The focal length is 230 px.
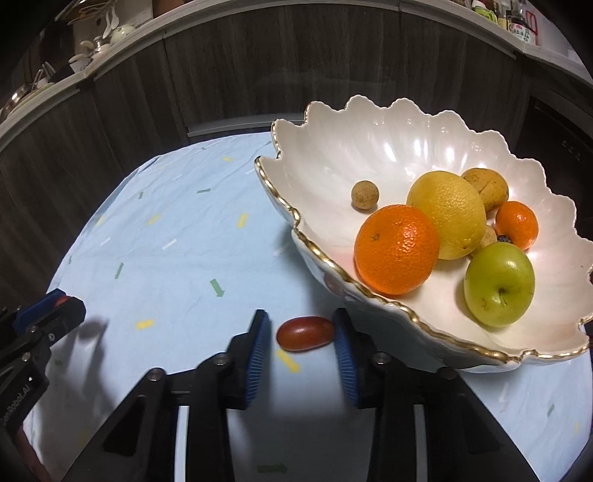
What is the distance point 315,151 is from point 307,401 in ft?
0.577

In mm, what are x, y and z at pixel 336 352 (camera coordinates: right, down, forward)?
(19, 52, 114)

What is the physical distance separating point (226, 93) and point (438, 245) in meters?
0.618

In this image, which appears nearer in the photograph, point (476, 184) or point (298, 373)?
point (298, 373)

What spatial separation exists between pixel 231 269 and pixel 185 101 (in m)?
0.619

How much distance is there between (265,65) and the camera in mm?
406

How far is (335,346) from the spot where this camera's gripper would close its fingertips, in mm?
26

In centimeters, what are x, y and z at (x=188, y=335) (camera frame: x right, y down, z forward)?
(-6.8, 4.9, 12.3)

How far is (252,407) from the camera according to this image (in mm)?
98

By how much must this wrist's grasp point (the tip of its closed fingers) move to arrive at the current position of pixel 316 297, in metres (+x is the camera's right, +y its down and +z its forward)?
(0.009, -0.012, 0.008)

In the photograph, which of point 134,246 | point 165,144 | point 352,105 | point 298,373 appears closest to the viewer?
point 298,373

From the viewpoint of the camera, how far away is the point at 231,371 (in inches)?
2.91

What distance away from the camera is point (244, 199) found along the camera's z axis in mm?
199

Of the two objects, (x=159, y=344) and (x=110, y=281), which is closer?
(x=159, y=344)

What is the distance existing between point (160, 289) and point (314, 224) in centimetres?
11.8

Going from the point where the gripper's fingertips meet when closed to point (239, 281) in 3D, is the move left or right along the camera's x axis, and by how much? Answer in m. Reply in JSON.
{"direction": "left", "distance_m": 0.041}

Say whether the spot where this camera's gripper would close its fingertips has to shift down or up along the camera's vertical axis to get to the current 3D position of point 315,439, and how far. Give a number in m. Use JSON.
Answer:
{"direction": "down", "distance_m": 0.054}

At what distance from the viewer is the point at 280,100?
483mm

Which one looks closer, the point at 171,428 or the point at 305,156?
the point at 171,428

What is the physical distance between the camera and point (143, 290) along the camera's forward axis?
0.463ft

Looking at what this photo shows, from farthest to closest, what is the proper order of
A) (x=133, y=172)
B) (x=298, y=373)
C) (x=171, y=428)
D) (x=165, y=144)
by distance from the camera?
(x=165, y=144), (x=133, y=172), (x=298, y=373), (x=171, y=428)

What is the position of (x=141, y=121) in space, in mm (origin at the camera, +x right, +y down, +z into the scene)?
(-517, -439, 511)

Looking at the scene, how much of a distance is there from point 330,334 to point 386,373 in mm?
48

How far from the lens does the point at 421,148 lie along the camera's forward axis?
0.213 metres

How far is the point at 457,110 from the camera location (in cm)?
40.4

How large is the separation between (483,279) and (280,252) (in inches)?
5.13

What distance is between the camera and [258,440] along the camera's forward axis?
8.6cm
